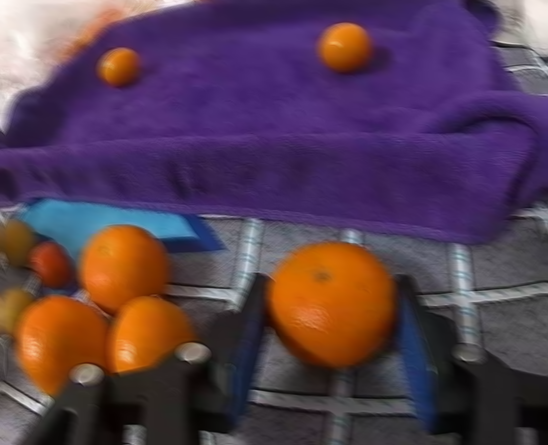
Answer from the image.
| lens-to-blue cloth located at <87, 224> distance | 19cm |
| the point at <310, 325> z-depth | 10cm |
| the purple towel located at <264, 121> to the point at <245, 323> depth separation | 11cm |
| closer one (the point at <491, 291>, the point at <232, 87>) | The point at <491, 291> |
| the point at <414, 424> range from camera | 9cm |
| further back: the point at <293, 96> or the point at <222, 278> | The point at <293, 96> |
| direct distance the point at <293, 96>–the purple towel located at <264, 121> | 3cm |
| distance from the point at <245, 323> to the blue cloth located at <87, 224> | 14cm |
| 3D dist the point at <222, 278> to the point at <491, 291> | 10cm |
